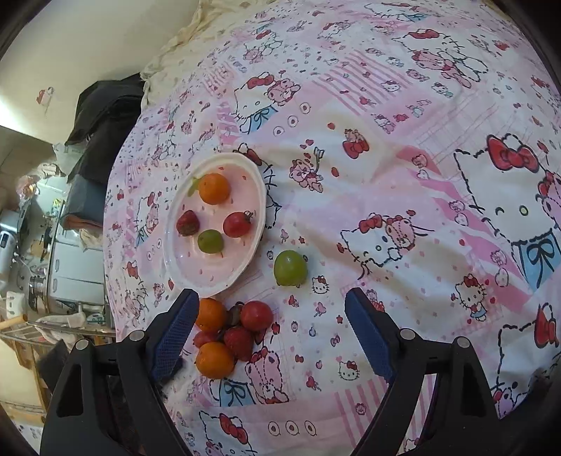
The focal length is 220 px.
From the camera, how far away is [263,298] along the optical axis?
0.223 metres

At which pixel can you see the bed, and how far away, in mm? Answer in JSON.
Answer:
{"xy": [403, 210], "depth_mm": 149}

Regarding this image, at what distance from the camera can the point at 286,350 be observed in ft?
0.587

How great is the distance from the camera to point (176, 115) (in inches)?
17.99

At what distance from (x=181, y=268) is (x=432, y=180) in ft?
1.065

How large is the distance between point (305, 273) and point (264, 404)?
0.143m

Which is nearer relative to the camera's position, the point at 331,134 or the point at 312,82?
the point at 331,134

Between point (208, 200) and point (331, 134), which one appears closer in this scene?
point (331, 134)

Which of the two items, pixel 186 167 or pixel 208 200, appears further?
pixel 186 167

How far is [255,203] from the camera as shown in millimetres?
257

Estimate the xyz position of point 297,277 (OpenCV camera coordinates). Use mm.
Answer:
(23, 40, 189)

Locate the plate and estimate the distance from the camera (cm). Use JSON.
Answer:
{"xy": [252, 175], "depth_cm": 25.3}

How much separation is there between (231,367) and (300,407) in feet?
0.287

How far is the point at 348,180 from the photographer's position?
192 millimetres

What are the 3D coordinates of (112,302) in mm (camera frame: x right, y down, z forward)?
(-399, 173, 412)

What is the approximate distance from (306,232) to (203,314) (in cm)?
14.7

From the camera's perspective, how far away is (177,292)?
29.2 cm

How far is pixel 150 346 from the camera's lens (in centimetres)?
6.5

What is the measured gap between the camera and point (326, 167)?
0.671 feet
